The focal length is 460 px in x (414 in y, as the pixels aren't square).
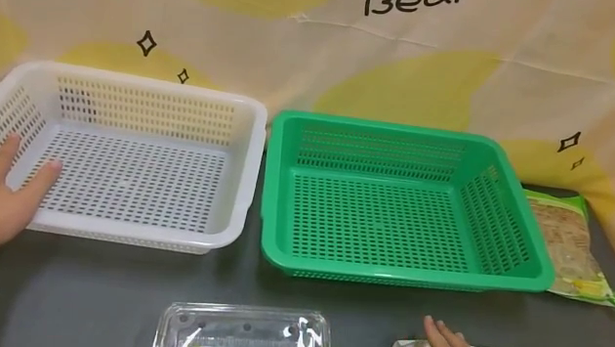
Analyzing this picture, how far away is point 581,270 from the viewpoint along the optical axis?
66.3 cm

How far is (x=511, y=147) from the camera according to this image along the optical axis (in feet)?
2.418

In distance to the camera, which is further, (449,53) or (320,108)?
(320,108)

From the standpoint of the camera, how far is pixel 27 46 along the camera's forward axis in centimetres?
60.7

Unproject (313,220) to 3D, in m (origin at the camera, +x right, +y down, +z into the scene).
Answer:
(0.008, 0.073, 0.672)

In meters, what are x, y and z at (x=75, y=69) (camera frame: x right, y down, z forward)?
(-0.331, -0.164, 0.644)

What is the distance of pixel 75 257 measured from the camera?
574 mm

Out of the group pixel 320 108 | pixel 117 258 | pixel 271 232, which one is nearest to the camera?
pixel 271 232

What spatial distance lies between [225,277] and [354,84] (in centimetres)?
33.2

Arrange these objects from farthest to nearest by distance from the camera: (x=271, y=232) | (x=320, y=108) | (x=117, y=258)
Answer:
(x=320, y=108) > (x=117, y=258) > (x=271, y=232)

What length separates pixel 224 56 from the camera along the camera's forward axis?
614 millimetres

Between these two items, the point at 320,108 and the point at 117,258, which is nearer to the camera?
the point at 117,258

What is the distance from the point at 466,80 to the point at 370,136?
16.4 centimetres

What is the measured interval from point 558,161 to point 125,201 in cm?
66.7

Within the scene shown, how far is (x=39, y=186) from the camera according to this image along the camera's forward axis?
487 millimetres

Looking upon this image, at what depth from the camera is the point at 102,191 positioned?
633 mm

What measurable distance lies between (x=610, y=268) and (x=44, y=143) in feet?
2.875

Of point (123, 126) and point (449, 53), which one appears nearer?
point (449, 53)

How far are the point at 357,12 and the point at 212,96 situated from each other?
0.834 ft

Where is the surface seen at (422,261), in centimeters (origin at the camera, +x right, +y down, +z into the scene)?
(16.1, 13.6, 66.2)

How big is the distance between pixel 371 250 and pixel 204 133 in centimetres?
31.5

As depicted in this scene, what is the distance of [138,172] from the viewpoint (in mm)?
666

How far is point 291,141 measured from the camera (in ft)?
2.265
